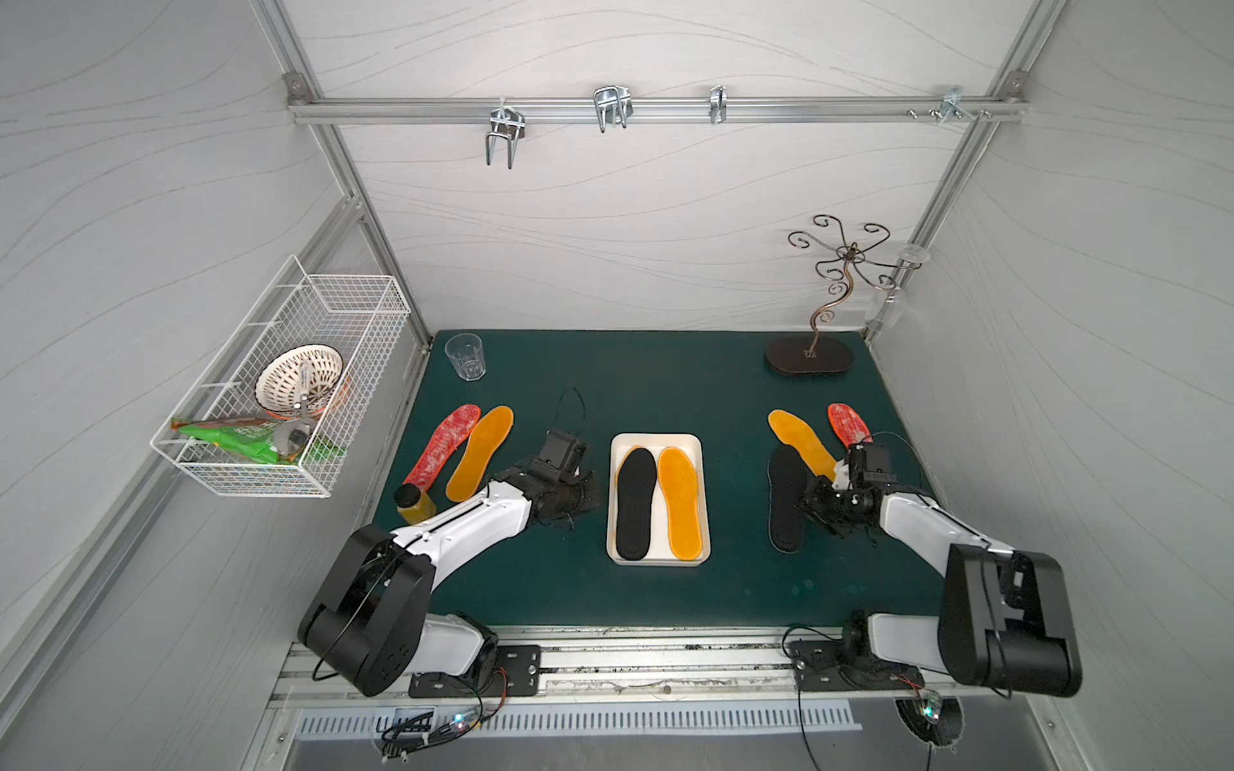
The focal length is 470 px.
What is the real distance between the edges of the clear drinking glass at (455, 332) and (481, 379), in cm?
12.5
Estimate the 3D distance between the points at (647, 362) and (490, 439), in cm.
41.4
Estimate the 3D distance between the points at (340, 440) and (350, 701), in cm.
43.2
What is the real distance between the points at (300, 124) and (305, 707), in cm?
94.4
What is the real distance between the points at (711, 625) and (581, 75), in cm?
97.2
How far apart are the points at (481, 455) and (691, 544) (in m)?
0.476
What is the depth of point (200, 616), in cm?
60.5
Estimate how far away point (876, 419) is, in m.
1.078
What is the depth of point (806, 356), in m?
1.185
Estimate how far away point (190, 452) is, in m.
0.566
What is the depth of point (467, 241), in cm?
105.1
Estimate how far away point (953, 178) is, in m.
0.931
